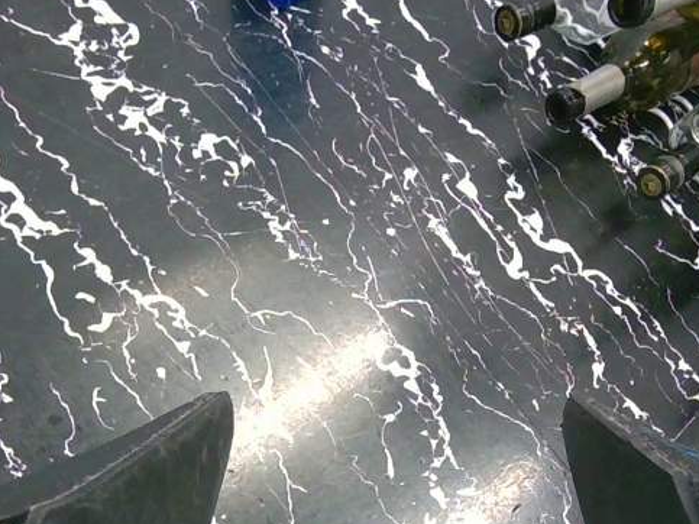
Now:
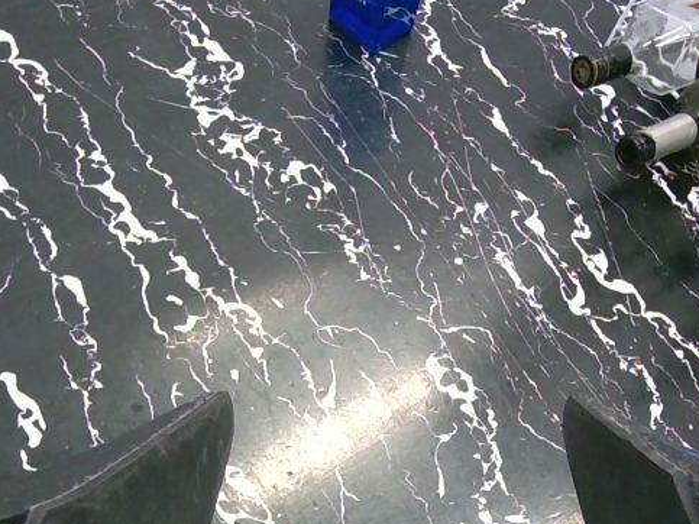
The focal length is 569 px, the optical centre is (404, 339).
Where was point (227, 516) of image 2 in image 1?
hidden
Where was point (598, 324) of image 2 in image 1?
[537, 287]
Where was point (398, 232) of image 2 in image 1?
[325, 205]
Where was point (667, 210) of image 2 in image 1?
[598, 164]
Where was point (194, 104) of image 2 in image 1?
[85, 75]
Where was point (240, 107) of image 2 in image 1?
[140, 76]
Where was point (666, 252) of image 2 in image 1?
[599, 208]
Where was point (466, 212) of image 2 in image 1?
[396, 178]
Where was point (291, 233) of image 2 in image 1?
[210, 214]
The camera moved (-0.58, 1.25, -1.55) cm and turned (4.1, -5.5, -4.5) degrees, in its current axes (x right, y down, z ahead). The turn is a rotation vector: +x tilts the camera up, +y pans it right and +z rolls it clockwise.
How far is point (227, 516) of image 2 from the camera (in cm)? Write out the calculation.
Match in image 1: hidden, so can't triangulate
Depth by eye ≈ 34.4 cm
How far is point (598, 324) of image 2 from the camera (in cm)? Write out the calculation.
Match in image 1: (537, 287)
Lens distortion: small
Without the rotation = (537, 287) rotated by (-4.1, 5.5, 4.5) degrees = (598, 340)
Shift in y = 340 − 324 = 16 px
Pixels from centre = 340 − 339 = 1 px
Depth = (focal length × move down − pixels from centre × move ahead) ÷ shift = (569 × 1.25 − 1 × (-1.55)) ÷ 16 = (711.25 − (-1.55)) ÷ 16 = 712.8 ÷ 16 = 44.5 cm
